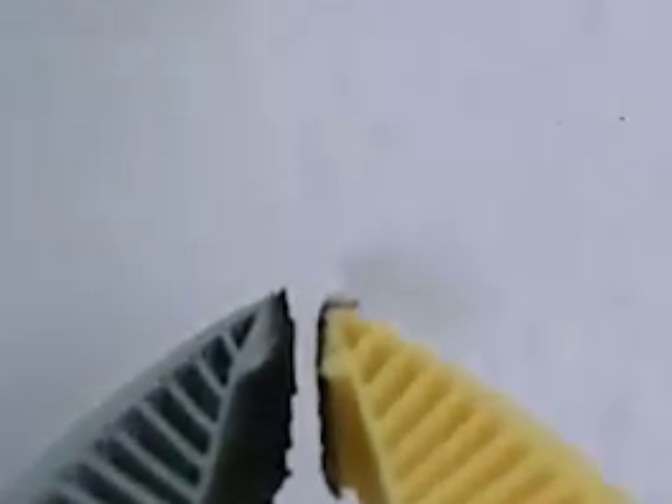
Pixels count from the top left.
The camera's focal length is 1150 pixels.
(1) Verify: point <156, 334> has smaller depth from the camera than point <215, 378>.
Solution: No.
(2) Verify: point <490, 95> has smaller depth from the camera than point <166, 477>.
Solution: No.
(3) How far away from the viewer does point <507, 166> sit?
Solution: Approx. 0.209 m.
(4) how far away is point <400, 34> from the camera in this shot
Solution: Approx. 0.212 m.
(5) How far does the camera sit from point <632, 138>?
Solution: Approx. 0.204 m.
